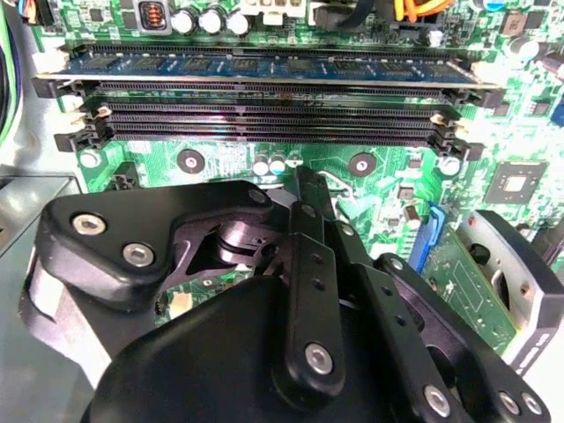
Compute the depth of the module at pixel 265,64 in camera coordinates. I need it in metres. Answer in a sentence. That's 0.111m.
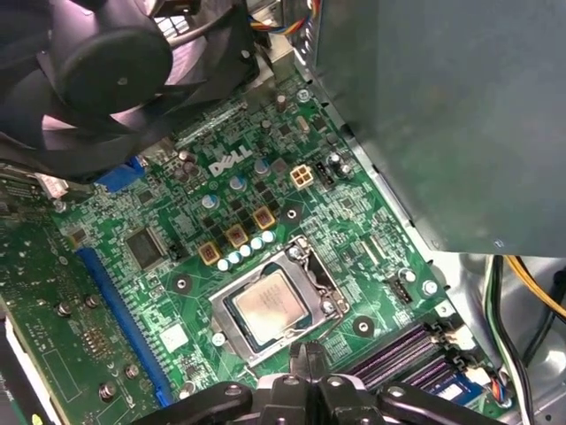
Compute the depth of the motherboard at pixel 355,220 in camera coordinates. I need it in metres. Answer in a sentence. That's 0.203m.
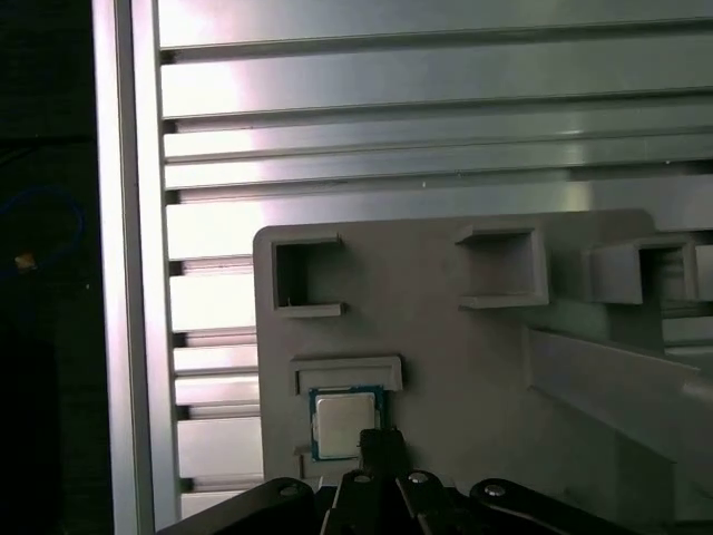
Compute the depth of the tray at pixel 446,369 in camera coordinates. I need it in metres. Answer in a sentence. That's 0.235m.
